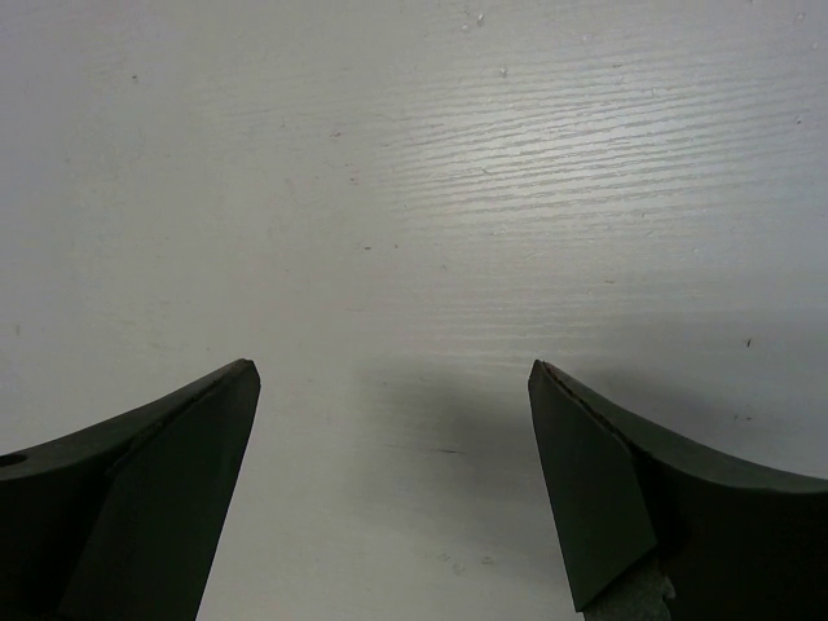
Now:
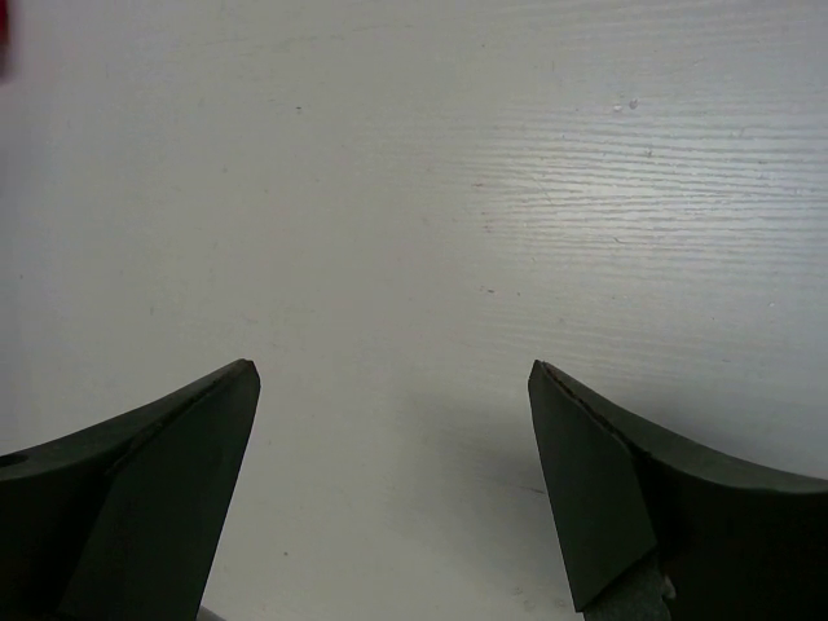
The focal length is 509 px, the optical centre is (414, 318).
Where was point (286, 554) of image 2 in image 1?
hidden
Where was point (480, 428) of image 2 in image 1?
[380, 396]
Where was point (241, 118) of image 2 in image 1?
[73, 98]
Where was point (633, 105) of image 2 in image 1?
[480, 22]
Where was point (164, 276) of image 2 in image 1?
[24, 290]
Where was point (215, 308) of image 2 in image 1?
[86, 316]
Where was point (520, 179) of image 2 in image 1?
[378, 121]
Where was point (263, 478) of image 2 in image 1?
hidden
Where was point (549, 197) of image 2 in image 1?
[410, 136]
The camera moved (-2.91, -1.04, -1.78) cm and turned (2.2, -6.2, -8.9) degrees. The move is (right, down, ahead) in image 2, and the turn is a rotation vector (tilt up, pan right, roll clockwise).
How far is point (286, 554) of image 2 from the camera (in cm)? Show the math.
Match in image 1: hidden, so can't triangulate
Depth by eye ≈ 31.6 cm
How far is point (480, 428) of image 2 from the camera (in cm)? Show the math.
Match in image 1: (380, 396)
Lens distortion: small
Corrected for the turn = (380, 396) rotated by (-2.2, 6.2, 8.9) degrees = (422, 414)
Shift in x = 422 - 480 = -58 px
Pixels from centre = 422 - 414 = 8 px
Depth = (focal length × move right - pixels from centre × move ahead) / shift = (509 × (-2.91) - 8 × (-1.78)) / (-58) = (-1481.19 - (-14.24)) / (-58) = -1466.95 / (-58) = 25.3 cm
